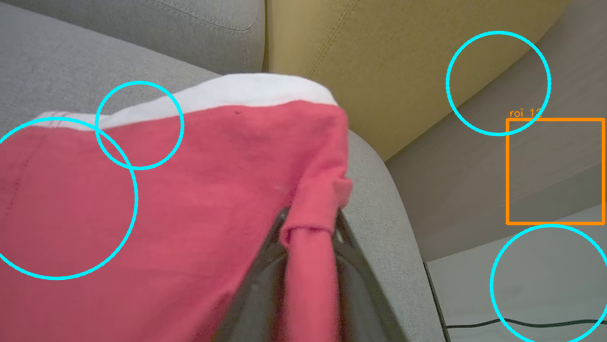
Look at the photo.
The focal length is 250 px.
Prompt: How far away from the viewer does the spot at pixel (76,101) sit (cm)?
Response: 16.1

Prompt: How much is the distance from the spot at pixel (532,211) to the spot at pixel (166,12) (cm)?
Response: 63.6

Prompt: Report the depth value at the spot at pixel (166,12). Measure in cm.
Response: 33.7

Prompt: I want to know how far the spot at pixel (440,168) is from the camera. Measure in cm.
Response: 47.4

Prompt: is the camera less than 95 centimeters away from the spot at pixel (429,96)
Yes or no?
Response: Yes.

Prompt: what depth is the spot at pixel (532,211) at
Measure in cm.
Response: 39.4

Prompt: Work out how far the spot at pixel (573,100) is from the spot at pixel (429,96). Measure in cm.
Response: 18.6

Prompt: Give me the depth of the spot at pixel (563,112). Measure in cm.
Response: 32.8

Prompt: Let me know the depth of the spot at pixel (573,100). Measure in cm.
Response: 32.1

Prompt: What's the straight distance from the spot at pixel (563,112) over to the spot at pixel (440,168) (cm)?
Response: 19.1

